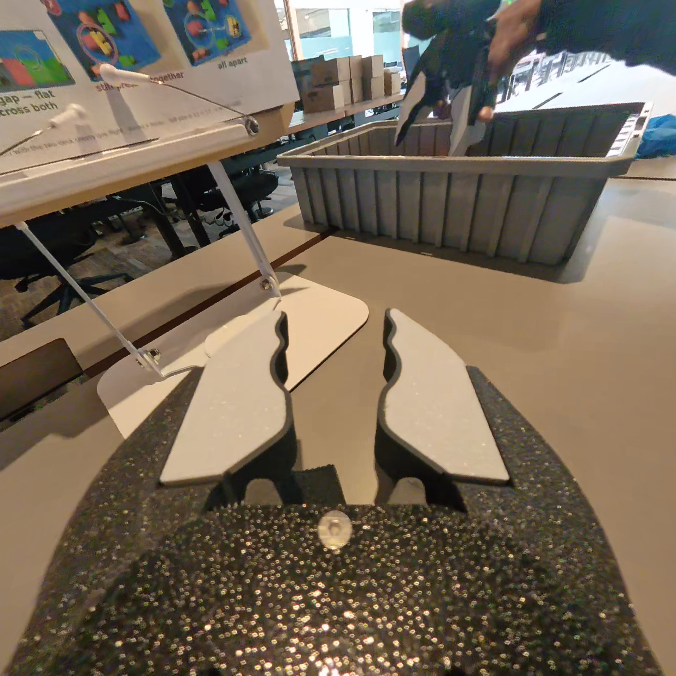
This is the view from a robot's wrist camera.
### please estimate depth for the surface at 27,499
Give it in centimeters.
Somewhere near 18.9 cm.

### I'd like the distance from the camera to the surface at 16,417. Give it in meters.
0.257 m.

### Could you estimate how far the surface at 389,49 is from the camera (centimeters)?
491.5 cm.

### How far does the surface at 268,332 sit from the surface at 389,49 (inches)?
Straight line: 275.2 in.

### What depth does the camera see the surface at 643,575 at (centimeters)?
The surface at 643,575 sits about 12.3 cm away.

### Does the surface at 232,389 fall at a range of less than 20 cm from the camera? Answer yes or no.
yes

